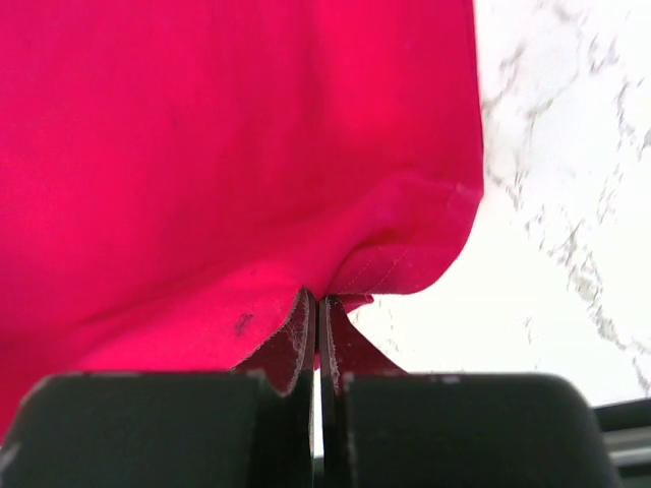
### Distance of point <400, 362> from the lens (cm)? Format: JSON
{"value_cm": 27.2}

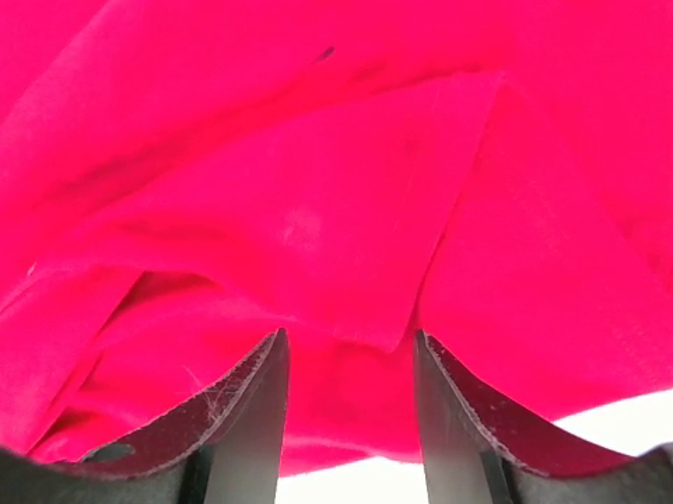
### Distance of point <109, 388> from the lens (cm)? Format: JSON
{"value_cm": 19.7}

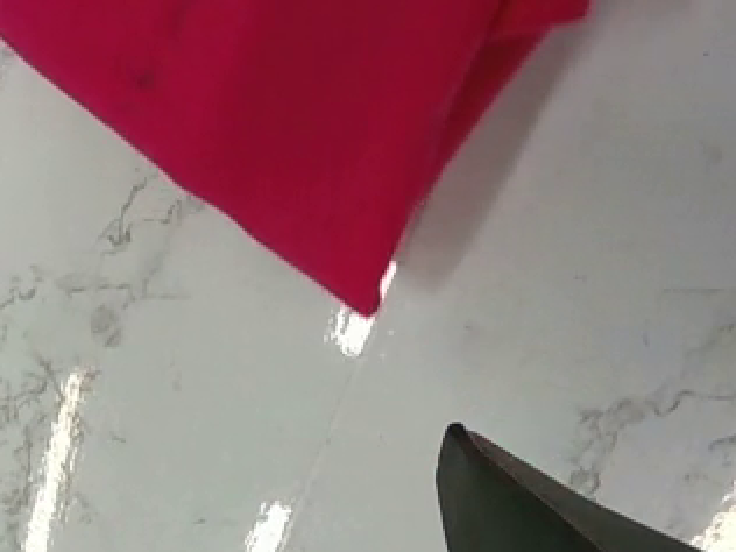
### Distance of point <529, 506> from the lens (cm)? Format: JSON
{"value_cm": 11.1}

